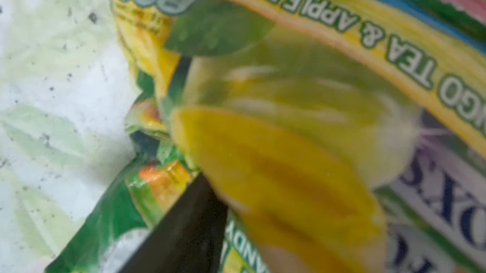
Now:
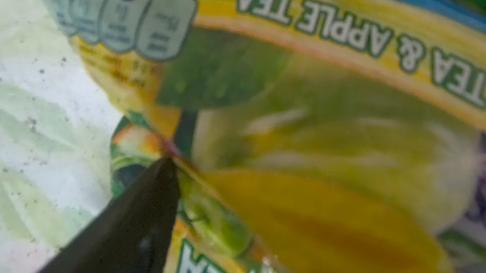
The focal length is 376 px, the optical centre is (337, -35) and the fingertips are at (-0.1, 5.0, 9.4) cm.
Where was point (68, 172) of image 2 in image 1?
[79, 182]
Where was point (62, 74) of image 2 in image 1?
[69, 89]
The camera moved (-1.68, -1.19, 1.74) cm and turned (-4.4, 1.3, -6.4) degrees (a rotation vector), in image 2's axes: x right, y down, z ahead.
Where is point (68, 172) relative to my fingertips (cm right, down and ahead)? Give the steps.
Same point in image 1: (79, 182)
Lens distortion: small
Corrected for the turn = (79, 182) rotated by (4.4, -1.3, 6.4) degrees = (56, 119)
Shift in y = 119 - 172 = -53 px
Pixels from centre = 119 - (-35) = 154 px
Depth = (focal length * move down - pixels from centre * move ahead) / shift = (376 * (-1.19) - 154 * 1.74) / (-53) = (-447.44 - 267.96) / (-53) = -715.4 / (-53) = 13.5 cm
Right of the camera: about -9.7 cm
Down from the camera: about 6.9 cm
From the fingertips = (right, down, depth) - fingertips = (-9.7, 6.9, 13.5) - (-0.1, 5.0, 9.4) = (-9.6, 1.9, 4.1) cm
Between the fingers? no
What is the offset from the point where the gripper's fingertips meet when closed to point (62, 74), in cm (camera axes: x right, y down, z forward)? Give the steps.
Same point in image 1: (69, 89)
Lens distortion: small
Corrected for the turn = (69, 89) rotated by (4.4, -1.3, 6.4) degrees = (51, 29)
Shift in y = 29 - 74 = -45 px
Pixels from centre = 29 - (-35) = 64 px
Depth = (focal length * move down - pixels from centre * move ahead) / shift = (376 * (-1.19) - 64 * 1.74) / (-45) = (-447.44 - 111.36) / (-45) = -558.8 / (-45) = 12.4 cm
Right of the camera: about -9.1 cm
Down from the camera: about 3.3 cm
From the fingertips = (right, down, depth) - fingertips = (-9.1, 3.3, 12.4) - (-0.1, 5.0, 9.4) = (-9.0, -1.7, 3.0) cm
Between the fingers? no
